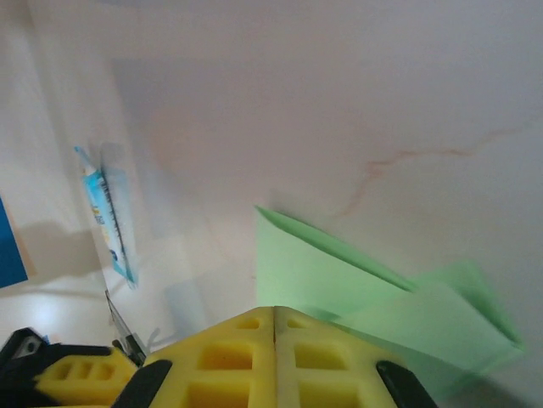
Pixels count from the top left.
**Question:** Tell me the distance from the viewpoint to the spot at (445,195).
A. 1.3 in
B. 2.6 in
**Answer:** B

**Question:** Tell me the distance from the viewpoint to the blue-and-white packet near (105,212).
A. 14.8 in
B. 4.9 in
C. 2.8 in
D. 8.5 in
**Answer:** A

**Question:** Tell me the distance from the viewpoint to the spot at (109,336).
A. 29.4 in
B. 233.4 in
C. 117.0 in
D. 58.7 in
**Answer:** A

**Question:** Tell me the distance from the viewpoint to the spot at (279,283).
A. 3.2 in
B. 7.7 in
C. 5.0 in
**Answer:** C

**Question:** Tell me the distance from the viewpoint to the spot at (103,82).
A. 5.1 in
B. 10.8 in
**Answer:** B

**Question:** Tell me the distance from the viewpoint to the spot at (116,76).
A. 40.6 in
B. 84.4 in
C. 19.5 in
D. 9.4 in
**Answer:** D

